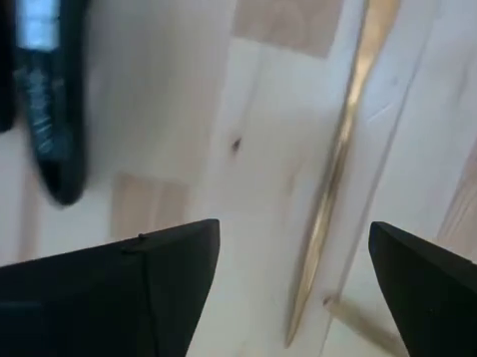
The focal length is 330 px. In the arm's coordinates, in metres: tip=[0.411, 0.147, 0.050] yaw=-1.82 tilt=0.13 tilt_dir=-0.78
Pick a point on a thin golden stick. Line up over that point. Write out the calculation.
Thin golden stick: at (329, 187)
Spot straight below the gripper: (278, 187)
Offset right in the picture ≈ 0.026 m
Offset up in the picture ≈ -0.001 m
Picture right, in the arm's axes = (cos(yaw), sin(yaw)) = (cos(-1.82), sin(-1.82)) = (-0.247, -0.969)
Picture up, in the arm's axes = (-sin(yaw), cos(yaw)) = (0.969, -0.247)
Move = offset right × picture right + offset up × picture up = 0.026 × (-0.247, -0.969) + (-0.001) × (0.969, -0.247) = (-0.007, -0.025) m
Target = tip + move = (0.411, 0.147) + (-0.007, -0.025) = (0.404, 0.122) m
Distance to move = √((-0.007)² + (-0.025)²) = 0.026 m
Already lined up (within 0.02 m)? 0.026 ≥ 0.02, so no
